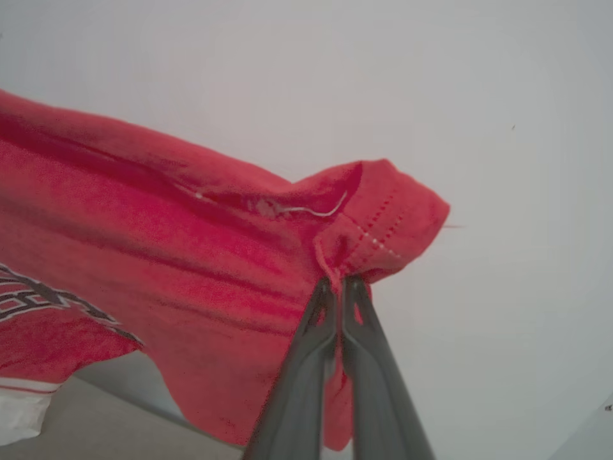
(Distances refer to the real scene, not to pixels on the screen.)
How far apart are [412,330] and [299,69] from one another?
0.33 m

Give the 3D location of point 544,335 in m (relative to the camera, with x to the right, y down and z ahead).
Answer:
(0.269, 0.120, 0.338)

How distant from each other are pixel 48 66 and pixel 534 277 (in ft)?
1.84

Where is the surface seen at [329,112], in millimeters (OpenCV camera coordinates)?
(25, -132, 353)

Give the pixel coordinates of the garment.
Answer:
(133, 255)

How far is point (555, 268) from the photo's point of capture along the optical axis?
0.31m

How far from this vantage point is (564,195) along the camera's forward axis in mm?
327

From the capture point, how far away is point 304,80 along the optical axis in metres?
0.35

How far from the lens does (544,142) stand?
12.80 inches

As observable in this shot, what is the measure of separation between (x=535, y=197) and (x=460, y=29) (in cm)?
19.7

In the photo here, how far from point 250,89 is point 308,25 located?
0.09 m

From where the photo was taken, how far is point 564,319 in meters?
0.33

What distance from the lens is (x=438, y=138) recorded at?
343mm

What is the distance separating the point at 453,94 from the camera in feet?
1.10

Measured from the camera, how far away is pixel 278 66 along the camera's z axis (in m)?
0.35
